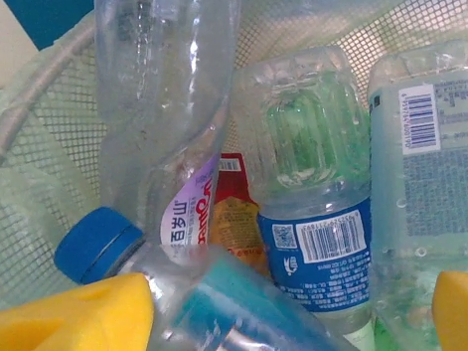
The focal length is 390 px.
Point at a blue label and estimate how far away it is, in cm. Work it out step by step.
Pixel: (319, 258)
Endpoints: (314, 217), (329, 311)
Size in pixels = sqrt((329 - 314)**2 + (311 - 217)**2) = 95 px
Actual size ~ 4.3 cm
Distance from the camera = focal length * actual size / size in pixels = 390 * 4.3 / 95 = 17.7 cm
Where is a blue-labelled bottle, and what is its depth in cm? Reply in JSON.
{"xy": [442, 192], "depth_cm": 14.7}
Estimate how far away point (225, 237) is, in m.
0.226
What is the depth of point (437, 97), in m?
0.165
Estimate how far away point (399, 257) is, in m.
0.146
